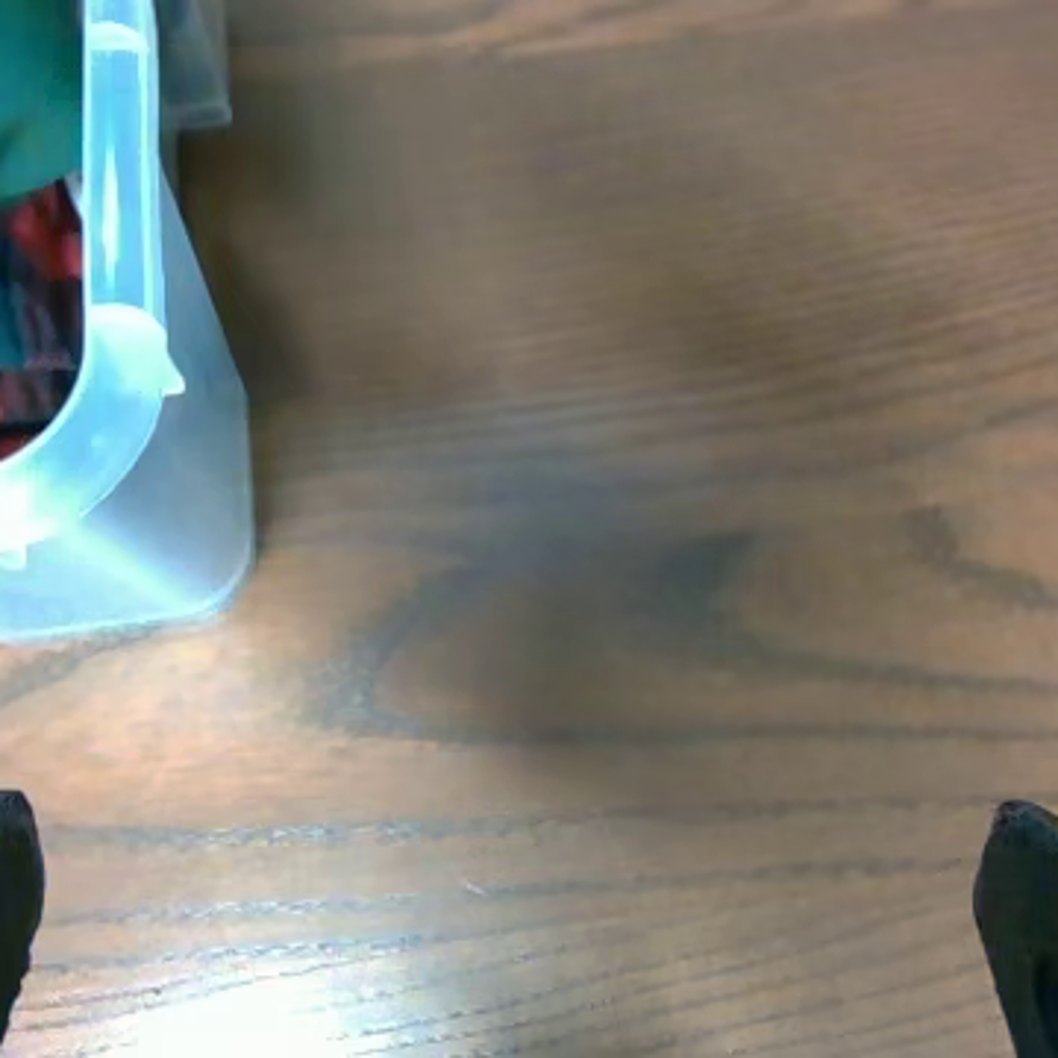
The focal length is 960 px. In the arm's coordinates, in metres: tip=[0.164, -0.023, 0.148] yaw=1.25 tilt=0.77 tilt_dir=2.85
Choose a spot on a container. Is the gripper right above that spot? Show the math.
Container: pixel (107, 489)
Going straight down, the gripper lands at: (523, 869)
Gap right in the image: about -0.060 m
Gap up in the image: about 0.055 m
Image right, in the arm's axes = (cos(yaw), sin(yaw)) = (cos(1.25), sin(1.25)) = (0.315, 0.949)
Image up, in the arm's axes = (-sin(yaw), cos(yaw)) = (-0.949, 0.315)
Move = gap right * image right + gap up * image up = -0.060 * (0.315, 0.949) + 0.055 * (-0.949, 0.315) = (-0.071, -0.040) m
Target = tip + move = (0.164, -0.023) + (-0.071, -0.040) = (0.093, -0.063) m
Distance to move = sqrt((-0.071)^2 + (-0.040)^2) = 0.081 m
Lined up (within 0.02 m)? 0.081 >= 0.02, so no
